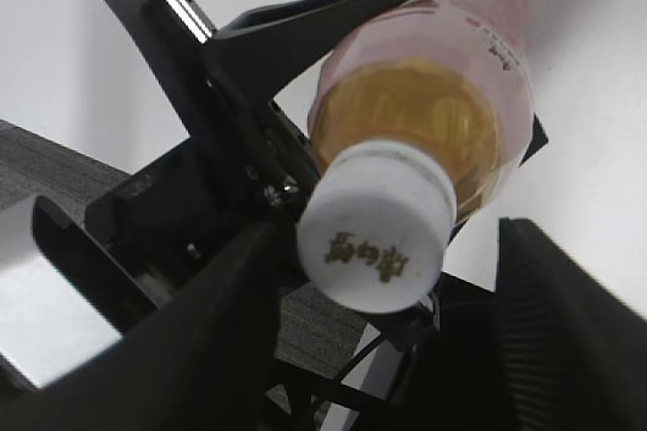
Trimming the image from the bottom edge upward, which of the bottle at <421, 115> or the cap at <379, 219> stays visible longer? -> The bottle.
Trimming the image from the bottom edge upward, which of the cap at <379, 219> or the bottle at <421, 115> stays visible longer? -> The bottle.
